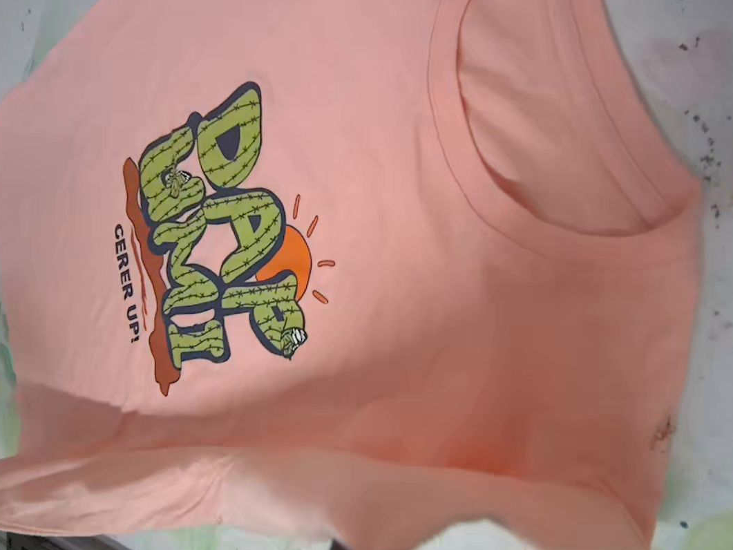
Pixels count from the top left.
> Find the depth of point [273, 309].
33.7cm.
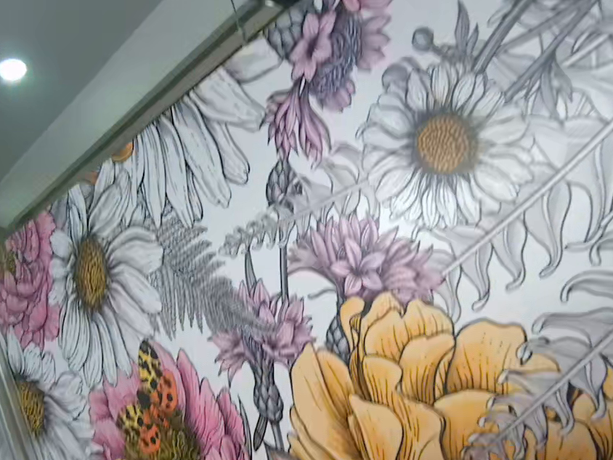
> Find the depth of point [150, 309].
59.1cm.
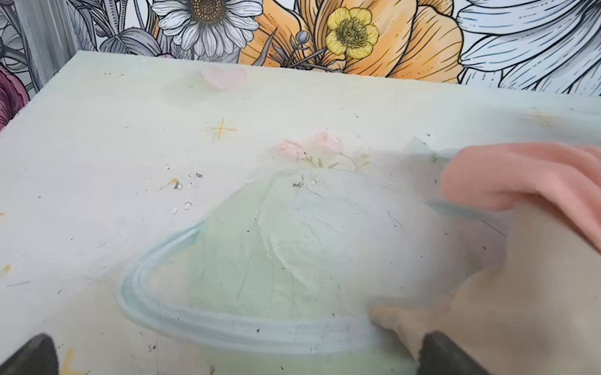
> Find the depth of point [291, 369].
21.3cm.
